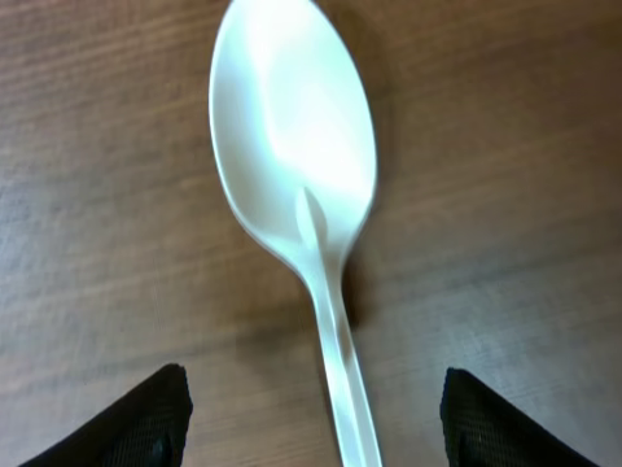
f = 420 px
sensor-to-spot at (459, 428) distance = 83 mm
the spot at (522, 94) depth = 112 mm
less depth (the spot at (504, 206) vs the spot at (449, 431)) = the spot at (449, 431)
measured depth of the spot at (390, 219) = 114 mm
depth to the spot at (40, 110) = 100 mm
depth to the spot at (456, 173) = 114 mm
